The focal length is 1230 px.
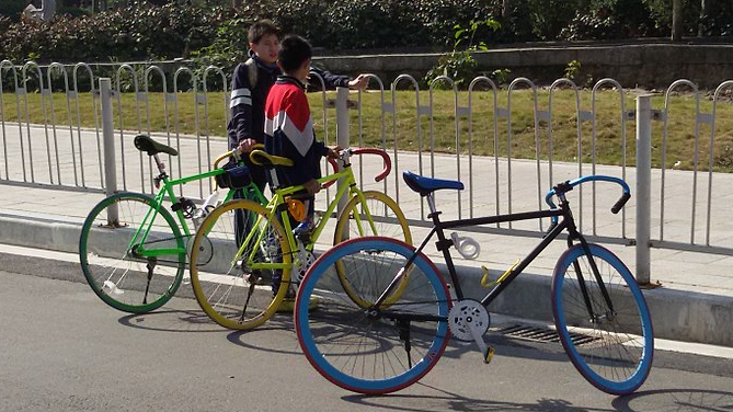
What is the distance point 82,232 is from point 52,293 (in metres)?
0.65

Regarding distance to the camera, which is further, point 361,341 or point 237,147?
point 237,147

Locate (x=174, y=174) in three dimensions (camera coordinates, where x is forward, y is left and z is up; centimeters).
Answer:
(1251, 194, 32)

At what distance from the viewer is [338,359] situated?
19.4 feet

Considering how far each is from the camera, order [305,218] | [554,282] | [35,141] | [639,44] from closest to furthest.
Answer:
[554,282] → [305,218] → [35,141] → [639,44]

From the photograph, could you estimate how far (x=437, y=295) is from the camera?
232 inches

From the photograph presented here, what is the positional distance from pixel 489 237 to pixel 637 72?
403 inches

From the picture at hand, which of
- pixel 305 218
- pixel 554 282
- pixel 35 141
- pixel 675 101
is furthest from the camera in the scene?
pixel 675 101

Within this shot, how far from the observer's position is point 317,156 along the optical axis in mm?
7149

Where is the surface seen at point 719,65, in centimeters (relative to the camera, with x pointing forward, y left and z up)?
(1818, -523, 209)

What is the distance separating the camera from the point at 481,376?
20.2ft

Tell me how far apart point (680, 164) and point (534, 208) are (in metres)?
2.53

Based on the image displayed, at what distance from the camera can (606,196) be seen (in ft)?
35.2

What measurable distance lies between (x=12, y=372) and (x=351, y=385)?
5.79 ft

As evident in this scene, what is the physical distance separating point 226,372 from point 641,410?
207 centimetres

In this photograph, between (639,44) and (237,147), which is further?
(639,44)

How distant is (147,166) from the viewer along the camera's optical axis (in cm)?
1330

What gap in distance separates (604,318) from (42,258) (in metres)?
4.94

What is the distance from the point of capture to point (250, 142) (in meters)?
7.26

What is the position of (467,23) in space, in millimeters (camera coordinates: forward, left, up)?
(23022, -1885, 3412)

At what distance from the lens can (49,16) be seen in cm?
3052

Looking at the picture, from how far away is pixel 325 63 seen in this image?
20.6 m

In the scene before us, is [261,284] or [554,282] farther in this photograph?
[261,284]
